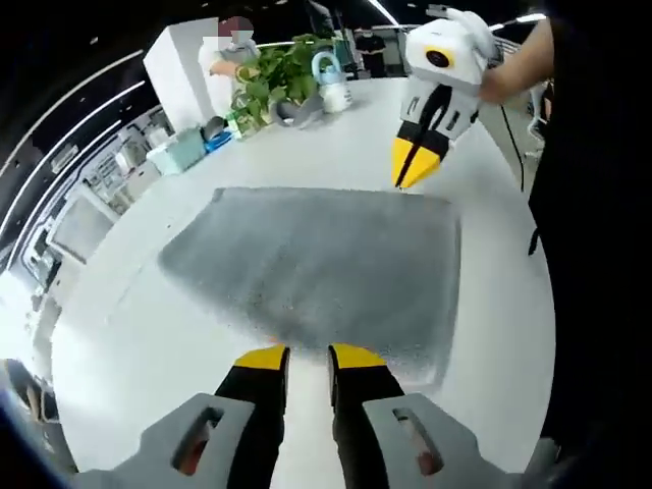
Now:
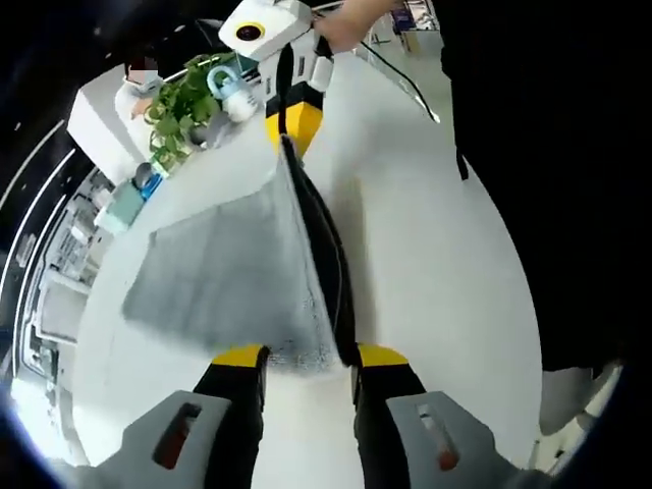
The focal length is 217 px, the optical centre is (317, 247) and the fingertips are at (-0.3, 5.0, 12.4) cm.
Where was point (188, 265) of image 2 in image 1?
[260, 235]
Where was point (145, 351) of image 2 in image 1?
[172, 306]
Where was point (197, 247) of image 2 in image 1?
[277, 222]
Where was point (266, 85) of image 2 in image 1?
[408, 105]
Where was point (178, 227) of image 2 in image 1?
[251, 193]
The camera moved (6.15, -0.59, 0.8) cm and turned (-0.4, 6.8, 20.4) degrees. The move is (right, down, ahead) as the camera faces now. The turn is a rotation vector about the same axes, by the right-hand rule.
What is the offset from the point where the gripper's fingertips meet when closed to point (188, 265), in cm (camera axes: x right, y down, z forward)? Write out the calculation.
In image 1: (260, 235)
Lens distortion: too large to triangulate
Depth by eye ≈ 21.4 cm
Right of the camera ≈ -14.5 cm
Down from the camera ≈ 2.0 cm
Offset = (right, down, depth) − fingertips = (-14.5, 2.0, 21.4) − (-0.3, 5.0, 12.4) = (-14.2, -3.0, 9.0) cm
Between the fingers? no
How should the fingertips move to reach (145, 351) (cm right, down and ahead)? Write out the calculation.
In image 1: (172, 306)
Lens distortion: too large to triangulate
Depth by eye ≈ 19.0 cm
Right of the camera ≈ -22.5 cm
Down from the camera ≈ 13.7 cm
Offset = (right, down, depth) − fingertips = (-22.5, 13.7, 19.0) − (-0.3, 5.0, 12.4) = (-22.2, 8.7, 6.6) cm
Between the fingers? no
